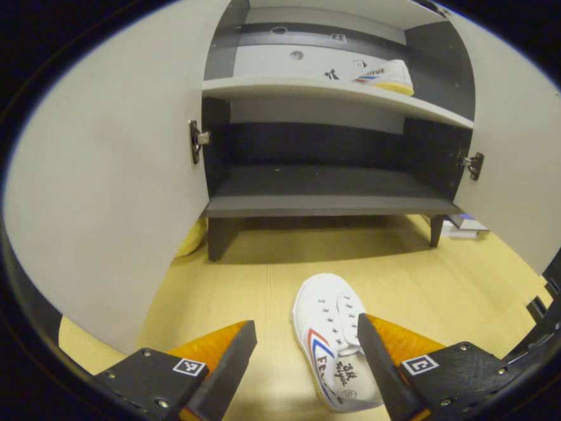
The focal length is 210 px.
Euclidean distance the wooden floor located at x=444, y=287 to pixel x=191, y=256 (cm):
48
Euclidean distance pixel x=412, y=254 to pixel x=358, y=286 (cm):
16
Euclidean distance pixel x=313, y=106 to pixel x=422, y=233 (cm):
44
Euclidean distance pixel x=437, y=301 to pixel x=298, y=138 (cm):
50
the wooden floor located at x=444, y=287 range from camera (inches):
10
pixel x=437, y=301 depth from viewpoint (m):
0.23
